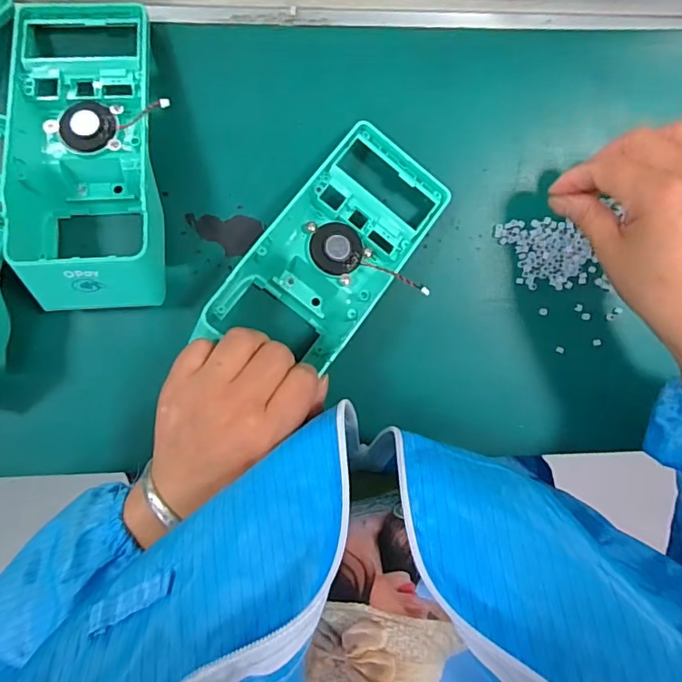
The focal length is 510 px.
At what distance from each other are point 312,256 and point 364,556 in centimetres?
18.1

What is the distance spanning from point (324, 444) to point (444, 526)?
0.069m

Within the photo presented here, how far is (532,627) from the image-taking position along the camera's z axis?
21.0cm

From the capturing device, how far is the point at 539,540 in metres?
0.225

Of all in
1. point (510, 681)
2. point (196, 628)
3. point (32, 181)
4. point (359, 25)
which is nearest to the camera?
point (510, 681)

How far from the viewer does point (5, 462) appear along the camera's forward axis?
13.54 inches

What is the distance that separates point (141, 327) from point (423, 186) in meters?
0.216

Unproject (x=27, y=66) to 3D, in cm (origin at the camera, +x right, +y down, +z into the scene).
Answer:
(-19.2, -16.8, 31.0)

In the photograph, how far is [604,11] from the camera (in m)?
0.357

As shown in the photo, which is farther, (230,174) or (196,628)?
(230,174)

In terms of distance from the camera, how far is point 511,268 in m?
0.363

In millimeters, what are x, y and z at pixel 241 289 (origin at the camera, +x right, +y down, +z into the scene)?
(-67, -35, 342)

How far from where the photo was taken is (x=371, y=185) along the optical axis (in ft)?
1.158

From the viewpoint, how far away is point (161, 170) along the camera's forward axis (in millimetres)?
338

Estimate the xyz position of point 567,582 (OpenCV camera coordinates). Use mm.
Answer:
(93, 100, 211)

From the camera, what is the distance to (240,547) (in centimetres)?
23.2

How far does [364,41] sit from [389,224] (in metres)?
0.130

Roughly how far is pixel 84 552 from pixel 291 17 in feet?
1.169

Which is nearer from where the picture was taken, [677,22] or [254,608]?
[254,608]

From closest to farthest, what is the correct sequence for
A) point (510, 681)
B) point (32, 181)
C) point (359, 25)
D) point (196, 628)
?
point (510, 681), point (196, 628), point (32, 181), point (359, 25)

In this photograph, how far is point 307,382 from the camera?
0.284m

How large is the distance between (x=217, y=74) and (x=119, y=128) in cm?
7.5

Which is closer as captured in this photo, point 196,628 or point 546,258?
point 196,628
